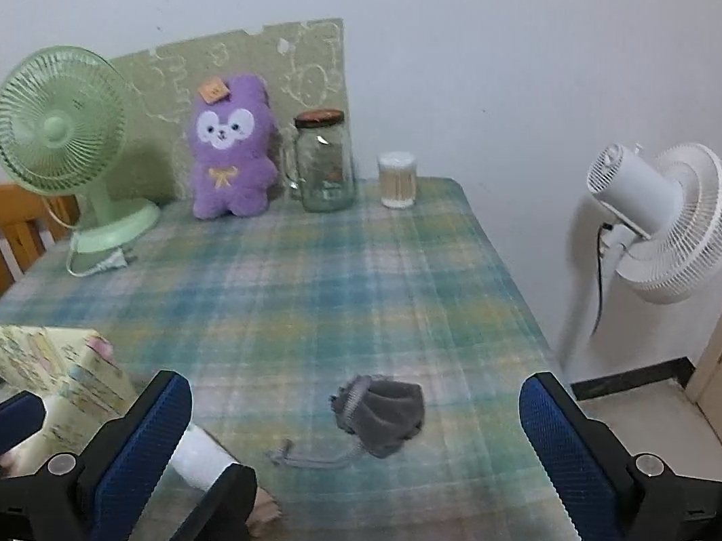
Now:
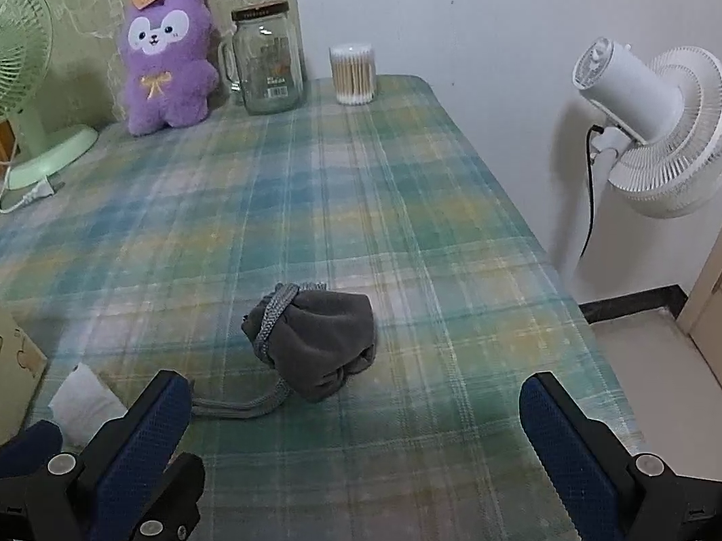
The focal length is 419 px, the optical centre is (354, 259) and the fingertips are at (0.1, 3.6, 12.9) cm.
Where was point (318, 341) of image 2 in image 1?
[387, 416]
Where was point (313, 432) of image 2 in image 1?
[379, 479]
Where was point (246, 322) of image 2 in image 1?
[334, 401]
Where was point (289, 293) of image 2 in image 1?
[366, 382]
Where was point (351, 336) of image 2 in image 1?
[410, 413]
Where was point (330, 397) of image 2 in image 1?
[391, 455]
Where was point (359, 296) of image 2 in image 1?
[415, 385]
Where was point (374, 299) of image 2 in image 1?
[423, 386]
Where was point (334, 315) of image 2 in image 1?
[399, 398]
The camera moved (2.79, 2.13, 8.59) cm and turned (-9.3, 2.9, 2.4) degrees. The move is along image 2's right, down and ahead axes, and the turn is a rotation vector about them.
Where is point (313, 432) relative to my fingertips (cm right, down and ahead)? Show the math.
In image 1: (379, 479)
Lens distortion: too large to triangulate
Estimated depth ≈ 18.2 cm
Right of the camera ≈ -1.9 cm
Down from the camera ≈ 8.0 cm
Offset = (right, down, depth) − fingertips = (-1.9, 8.0, 18.2) − (0.1, 3.6, 12.9) = (-2.0, 4.4, 5.3) cm
If I closed now, would that point be between the fingertips? no
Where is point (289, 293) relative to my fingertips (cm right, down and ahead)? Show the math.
In image 1: (366, 382)
Lens distortion: small
Without the rotation = (366, 382) rotated by (9.3, -2.9, -2.4) degrees = (348, 311)
Disparity in x = 348 − 289 = 59 px
Pixels from centre = 348 − 354 = -6 px
Depth = (focal length × move right − pixels from centre × move ahead) / disparity = (419 × 2.79 − (-6) × 8.59) / 59 = (1169.01 − (-51.54)) / 59 = 1220.55 / 59 = 20.7 cm
Right of the camera = (x − centre x) × depth / focal length = (289 − 354) × 20.7 / 419 = -3.2 cm
Down from the camera = (y − centre y) × depth / focal length = (293 − 259) × 20.7 / 419 = 1.7 cm
Offset = (right, down, depth) − fingertips = (-3.2, 1.7, 20.7) − (0.1, 3.6, 12.9) = (-3.3, -1.9, 7.8) cm
If I closed now, would that point be between the fingertips? no
